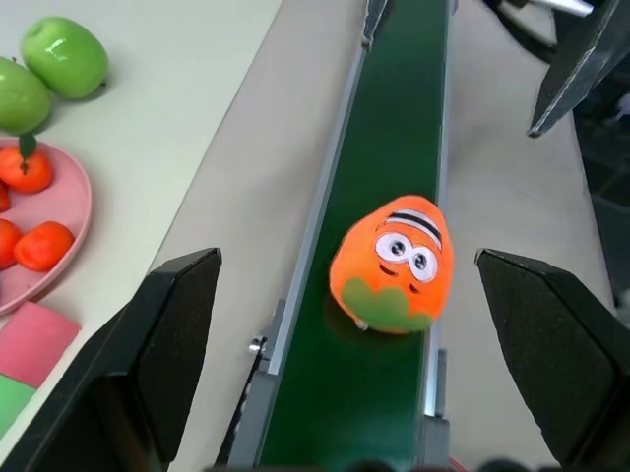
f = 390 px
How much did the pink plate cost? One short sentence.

I can't tell the plate's price from the photo.

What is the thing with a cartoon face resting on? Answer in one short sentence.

It is resting on a green conveyor belt.

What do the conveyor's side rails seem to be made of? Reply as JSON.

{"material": "metal"}

Which one is closer up, the toy seen at (392, 265) or the spot at (404, 164)? Reply in plain English.

Going with the toy seen at (392, 265).

